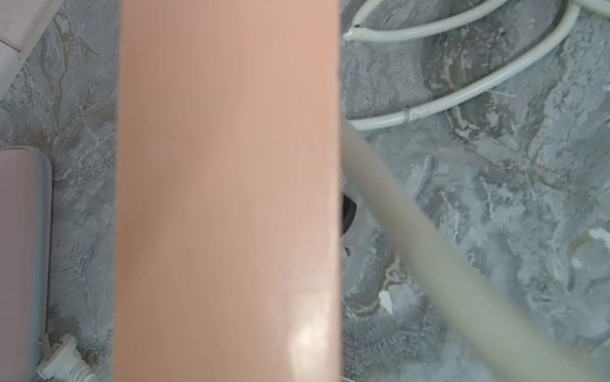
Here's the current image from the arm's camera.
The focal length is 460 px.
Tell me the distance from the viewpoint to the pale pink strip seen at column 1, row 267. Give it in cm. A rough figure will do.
Close to 31 cm.

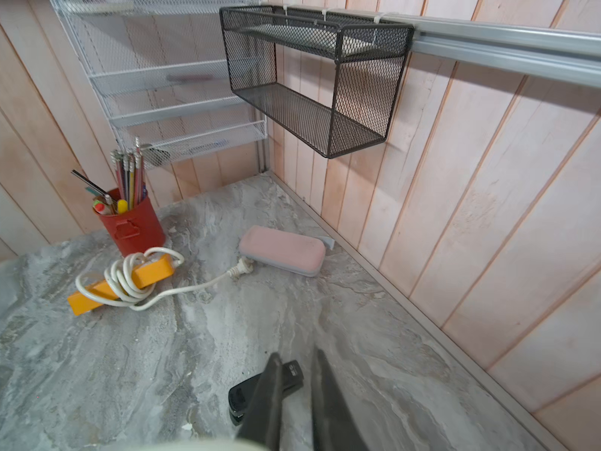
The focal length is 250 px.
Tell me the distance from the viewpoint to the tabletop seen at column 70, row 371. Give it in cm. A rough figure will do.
Close to 38 cm.

